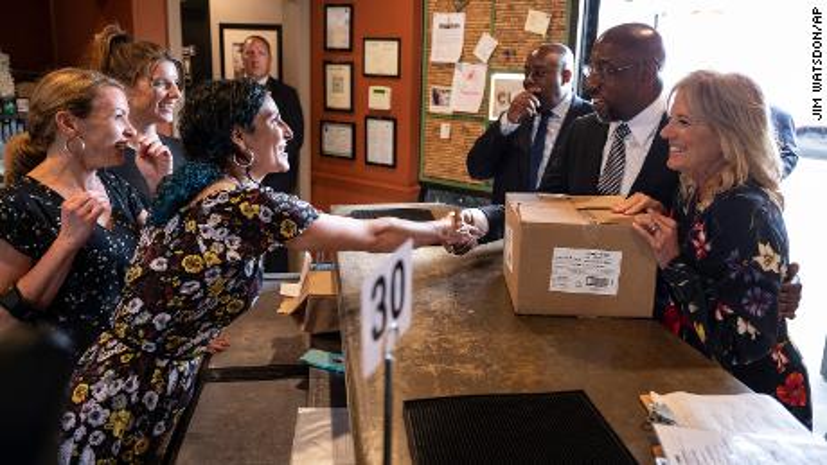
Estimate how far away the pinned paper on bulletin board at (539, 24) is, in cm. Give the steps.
Endpoints: (525, 19), (549, 25)
Real span ~ 12.1 cm
Apparent span = sqrt((549 - 525)**2 + (25 - 19)**2) = 25 px
Focal length ~ 700 px
Depth = focal length * real span / apparent span = 700 * 12.1 / 25 = 338.8 cm
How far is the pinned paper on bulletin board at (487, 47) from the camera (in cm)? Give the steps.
Endpoints: (492, 35), (478, 59)
Real span ~ 14.8 cm
Apparent span = sqrt((492 - 478)**2 + (59 - 35)**2) = 28 px
Depth = focal length * real span / apparent span = 700 * 14.8 / 28 = 370.0 cm
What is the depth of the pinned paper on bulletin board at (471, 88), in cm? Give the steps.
Endpoints: (468, 62), (468, 113)
Real span ~ 27.9 cm
Apparent span = 113 - 62 = 51 px
Depth = focal length * real span / apparent span = 700 * 27.9 / 51 = 382.9 cm
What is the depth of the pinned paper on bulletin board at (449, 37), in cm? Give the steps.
Endpoints: (448, 12), (446, 63)
Real span ~ 28.4 cm
Apparent span = sqrt((448 - 446)**2 + (63 - 12)**2) = 51 px
Depth = focal length * real span / apparent span = 700 * 28.4 / 51 = 389.8 cm
